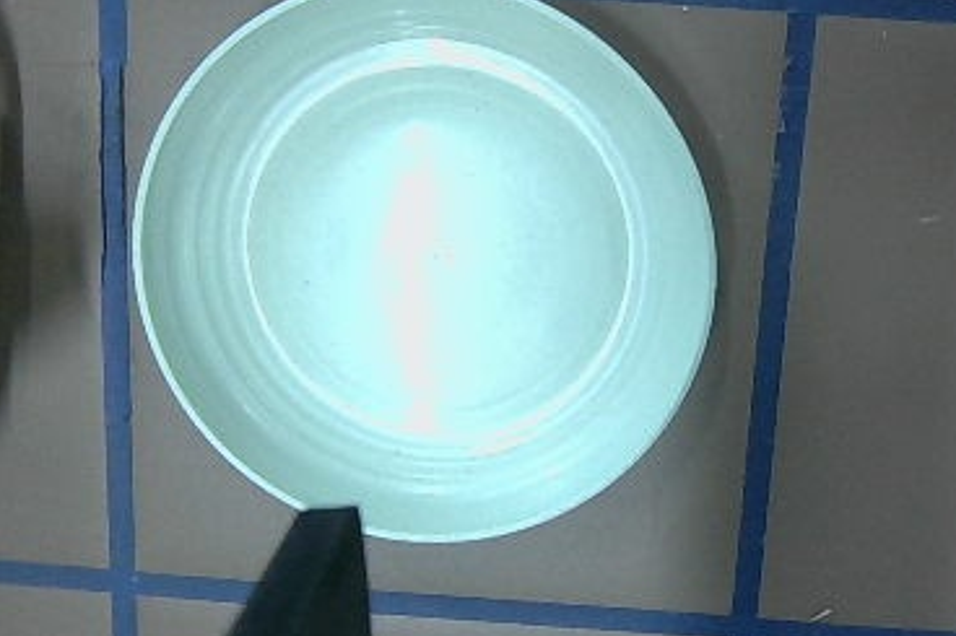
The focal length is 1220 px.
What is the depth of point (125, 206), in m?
0.437
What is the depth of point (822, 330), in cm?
43.9
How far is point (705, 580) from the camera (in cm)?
46.1
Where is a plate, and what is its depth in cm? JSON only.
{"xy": [424, 253], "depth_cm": 43.0}
